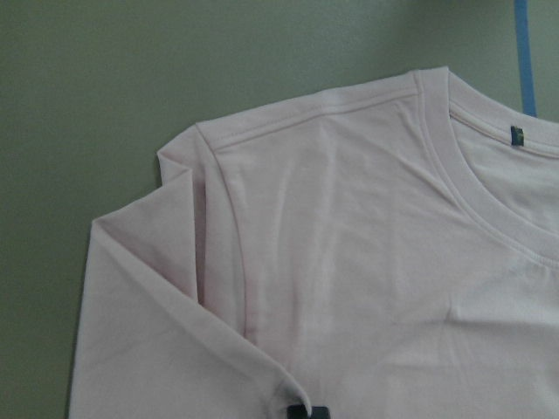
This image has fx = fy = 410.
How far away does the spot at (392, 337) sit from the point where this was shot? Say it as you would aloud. two hundred nine millimetres
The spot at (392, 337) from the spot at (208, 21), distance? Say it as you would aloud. one hundred ninety-three millimetres
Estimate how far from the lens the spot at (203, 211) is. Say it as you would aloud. one hundred ninety-nine millimetres
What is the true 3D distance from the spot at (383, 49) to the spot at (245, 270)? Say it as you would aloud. one hundred fifty-three millimetres
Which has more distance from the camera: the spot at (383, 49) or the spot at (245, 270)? the spot at (383, 49)
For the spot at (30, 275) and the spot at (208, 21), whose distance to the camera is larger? the spot at (208, 21)
